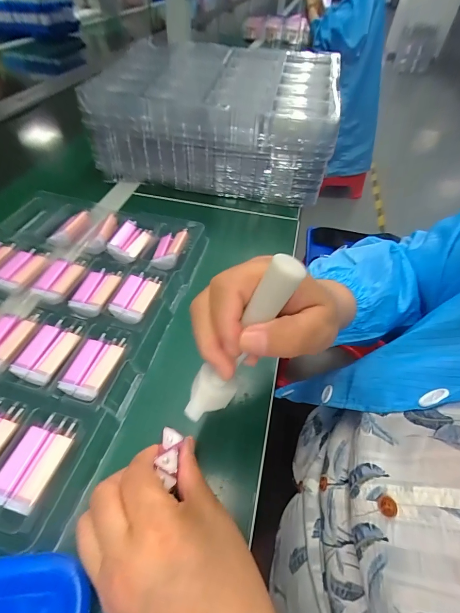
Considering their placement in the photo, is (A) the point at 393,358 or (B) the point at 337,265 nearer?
(A) the point at 393,358

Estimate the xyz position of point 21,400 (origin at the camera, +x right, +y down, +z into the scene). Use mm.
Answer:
(-190, 86, 287)

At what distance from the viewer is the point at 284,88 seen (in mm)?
543

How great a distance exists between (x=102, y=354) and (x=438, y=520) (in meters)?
0.302

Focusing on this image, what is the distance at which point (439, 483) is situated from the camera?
0.197 meters

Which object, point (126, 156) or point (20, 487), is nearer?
point (20, 487)

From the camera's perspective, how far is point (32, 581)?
206mm

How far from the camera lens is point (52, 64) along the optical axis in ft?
5.378

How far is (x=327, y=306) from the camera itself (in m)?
0.198

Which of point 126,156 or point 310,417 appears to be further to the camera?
point 126,156

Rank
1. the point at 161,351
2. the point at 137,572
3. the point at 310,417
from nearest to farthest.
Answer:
the point at 137,572, the point at 161,351, the point at 310,417

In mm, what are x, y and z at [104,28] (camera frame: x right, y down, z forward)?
(-831, -1852, 2087)

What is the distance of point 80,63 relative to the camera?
1700 millimetres

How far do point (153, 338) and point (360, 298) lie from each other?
21.8 cm

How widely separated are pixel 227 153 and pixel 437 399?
45.8 centimetres

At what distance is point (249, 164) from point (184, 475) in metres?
0.468

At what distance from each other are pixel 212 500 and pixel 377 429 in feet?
0.446

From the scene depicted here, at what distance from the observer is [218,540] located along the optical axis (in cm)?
18.0

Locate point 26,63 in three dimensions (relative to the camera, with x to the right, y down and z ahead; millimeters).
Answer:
(-1093, -1302, 1683)

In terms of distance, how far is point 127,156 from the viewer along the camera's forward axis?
561 mm

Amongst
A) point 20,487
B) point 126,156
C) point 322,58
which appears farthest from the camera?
point 322,58

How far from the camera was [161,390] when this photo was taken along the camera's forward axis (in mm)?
336

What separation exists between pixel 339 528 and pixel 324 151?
48.0cm
